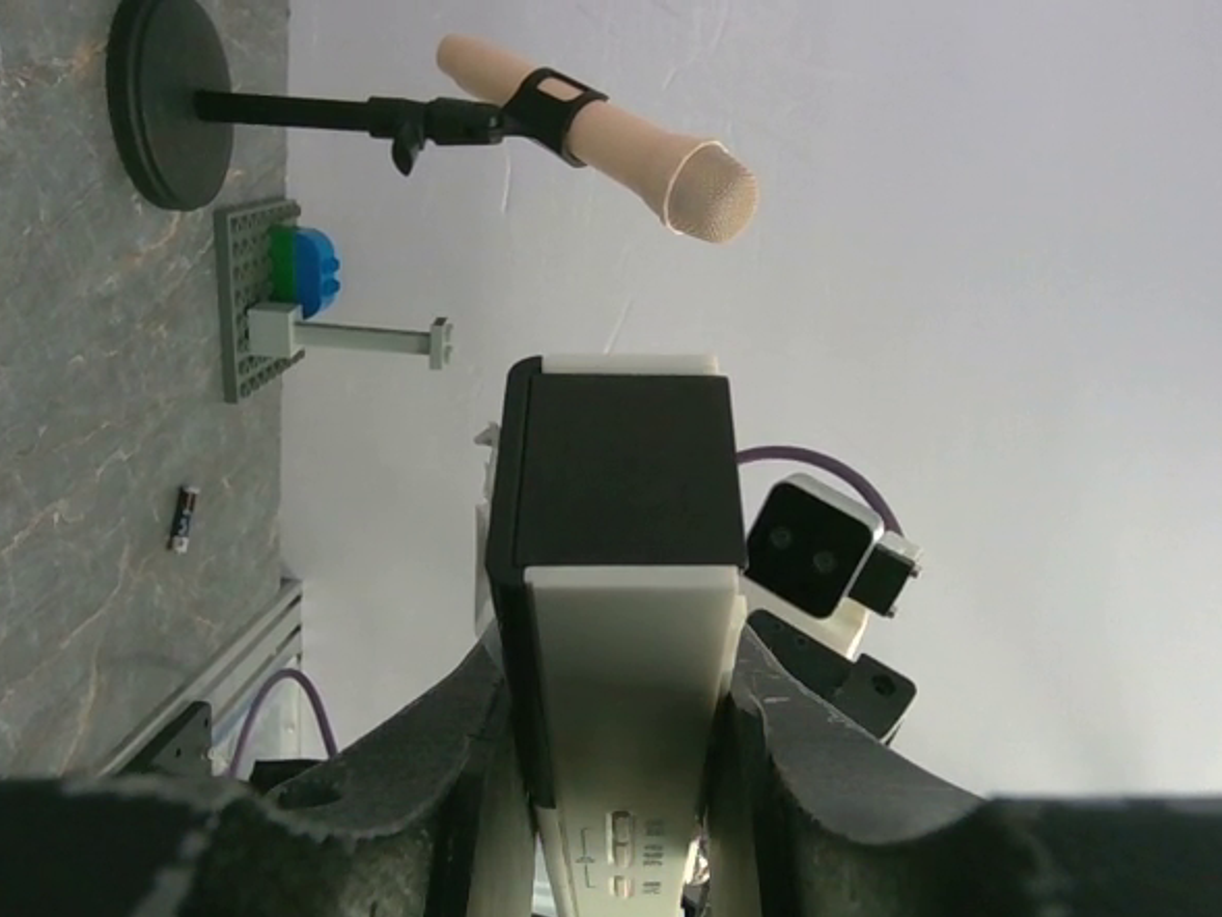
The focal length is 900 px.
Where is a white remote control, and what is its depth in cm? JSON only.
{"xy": [625, 706], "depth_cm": 9.4}
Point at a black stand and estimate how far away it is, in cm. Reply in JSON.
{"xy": [362, 113], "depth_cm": 48.7}
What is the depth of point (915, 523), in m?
0.810
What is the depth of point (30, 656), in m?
0.427
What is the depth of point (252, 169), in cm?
62.3
